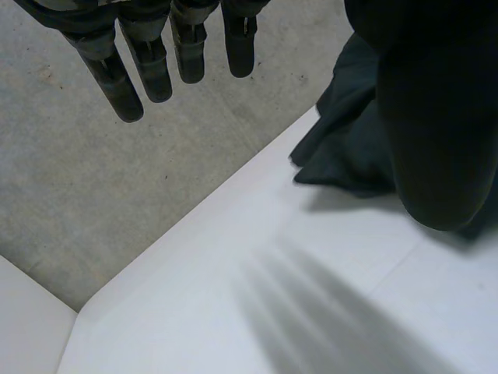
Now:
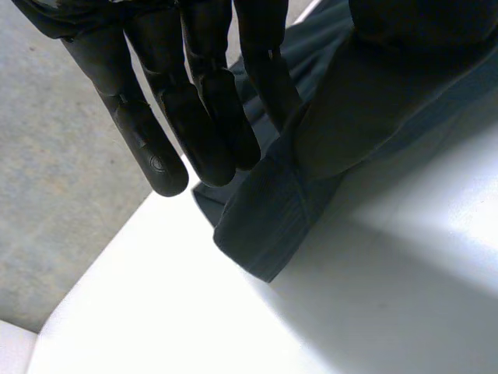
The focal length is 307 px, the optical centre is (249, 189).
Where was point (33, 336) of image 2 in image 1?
[74, 314]
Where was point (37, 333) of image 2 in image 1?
[77, 312]
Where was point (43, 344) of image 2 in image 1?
[83, 322]
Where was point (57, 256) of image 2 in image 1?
[105, 249]
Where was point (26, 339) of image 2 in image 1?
[68, 316]
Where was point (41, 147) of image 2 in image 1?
[113, 157]
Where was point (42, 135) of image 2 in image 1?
[116, 147]
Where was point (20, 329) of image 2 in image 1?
[65, 305]
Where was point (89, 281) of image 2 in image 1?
[129, 276]
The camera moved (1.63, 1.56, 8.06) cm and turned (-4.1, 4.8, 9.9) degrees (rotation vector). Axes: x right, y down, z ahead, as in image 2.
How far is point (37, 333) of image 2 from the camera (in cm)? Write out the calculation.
Match in image 1: (77, 312)
Lens distortion: small
Corrected for the turn = (77, 312) rotated by (4.1, -4.8, -9.9) degrees = (70, 323)
Disparity in x = 70 - 37 = 33 px
Pixels from centre = 70 - 249 = -179 px
Depth = (focal length * move right - pixels from centre * move ahead) / disparity = (307 * 1.63 - (-179) * 8.06) / 33 = (500.41 - (-1442.74)) / 33 = 1943.15 / 33 = 58.9 cm
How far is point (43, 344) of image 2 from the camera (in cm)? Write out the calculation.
Match in image 1: (83, 322)
Lens distortion: small
Corrected for the turn = (83, 322) rotated by (4.1, -4.8, -9.9) degrees = (79, 331)
Disparity in x = 79 - 43 = 36 px
Pixels from centre = 79 - 249 = -170 px
Depth = (focal length * move right - pixels from centre * move ahead) / disparity = (307 * 1.63 - (-170) * 8.06) / 36 = (500.41 - (-1370.2)) / 36 = 1870.61 / 36 = 52.0 cm
